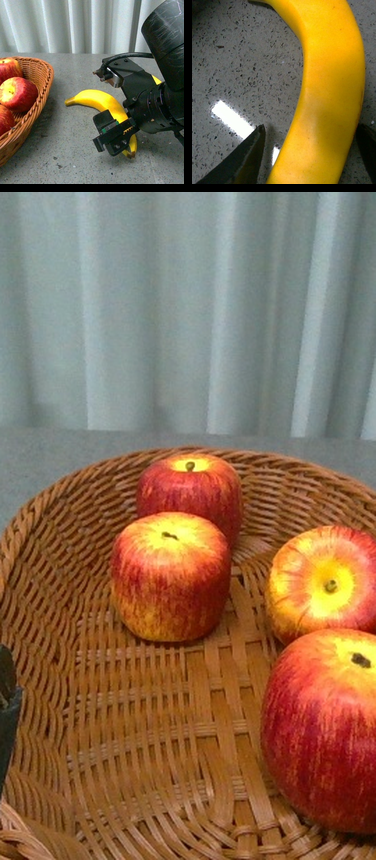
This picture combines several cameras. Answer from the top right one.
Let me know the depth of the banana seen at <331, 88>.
That's 7.3 cm.
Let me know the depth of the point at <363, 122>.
That's 10.4 cm.
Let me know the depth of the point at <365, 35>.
That's 11.9 cm.
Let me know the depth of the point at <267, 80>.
That's 11.6 cm.
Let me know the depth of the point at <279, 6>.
That's 10.5 cm.
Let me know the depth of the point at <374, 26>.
That's 11.9 cm.
